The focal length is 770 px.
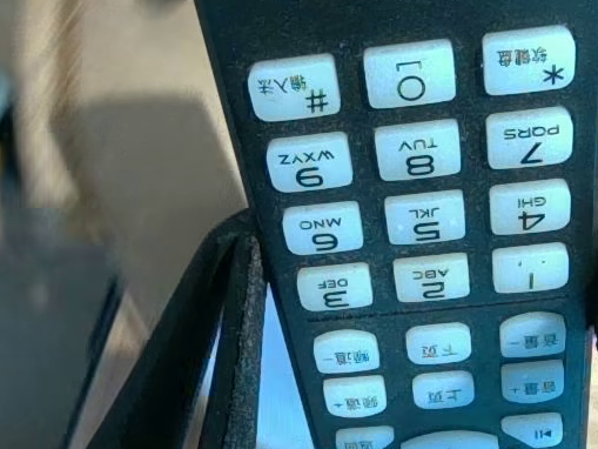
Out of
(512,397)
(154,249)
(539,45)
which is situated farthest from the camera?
(154,249)

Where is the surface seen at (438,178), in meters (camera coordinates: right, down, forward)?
(0.017, -0.006, 0.094)

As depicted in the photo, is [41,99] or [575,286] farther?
[41,99]

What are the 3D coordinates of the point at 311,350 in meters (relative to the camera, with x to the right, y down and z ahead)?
(0.002, 0.018, 0.107)

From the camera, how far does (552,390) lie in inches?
4.19

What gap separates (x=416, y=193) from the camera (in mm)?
95

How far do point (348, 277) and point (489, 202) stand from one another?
2.1 centimetres

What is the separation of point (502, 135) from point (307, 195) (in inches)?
0.99

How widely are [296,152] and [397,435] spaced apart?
0.153 feet

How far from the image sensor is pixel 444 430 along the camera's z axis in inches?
4.36

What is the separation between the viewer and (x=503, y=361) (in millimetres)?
105

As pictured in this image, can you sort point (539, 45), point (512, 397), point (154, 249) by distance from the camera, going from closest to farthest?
1. point (539, 45)
2. point (512, 397)
3. point (154, 249)

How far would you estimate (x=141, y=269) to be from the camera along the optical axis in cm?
27.3

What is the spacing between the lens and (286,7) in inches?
3.42

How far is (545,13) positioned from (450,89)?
0.044ft

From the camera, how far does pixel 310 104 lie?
9.2 cm

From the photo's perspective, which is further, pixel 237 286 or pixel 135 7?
pixel 135 7

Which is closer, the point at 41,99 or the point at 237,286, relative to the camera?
the point at 237,286

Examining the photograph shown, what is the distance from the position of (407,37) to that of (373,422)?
5.6cm

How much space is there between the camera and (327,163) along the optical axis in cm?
9.5

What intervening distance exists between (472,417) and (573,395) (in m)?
0.015

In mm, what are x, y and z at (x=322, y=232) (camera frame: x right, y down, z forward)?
(3, 1, 99)

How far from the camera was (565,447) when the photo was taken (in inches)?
4.35
